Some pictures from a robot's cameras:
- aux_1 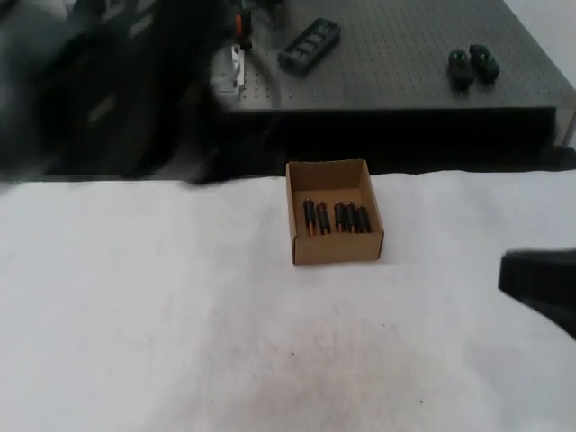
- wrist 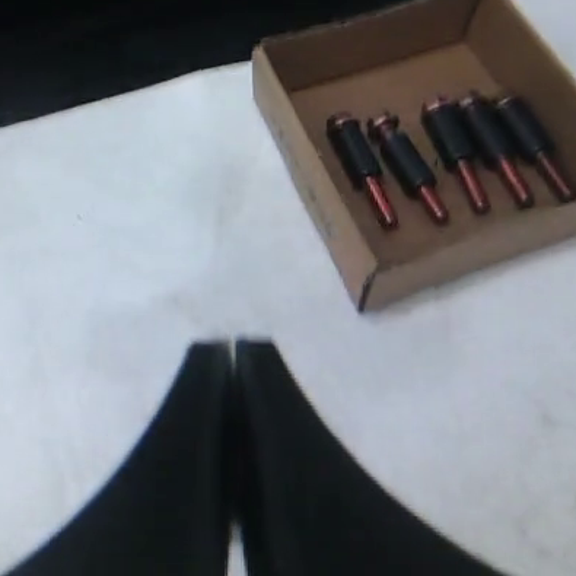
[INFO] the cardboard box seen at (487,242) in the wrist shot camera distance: 368 mm
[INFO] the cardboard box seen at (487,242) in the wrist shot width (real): 169 mm
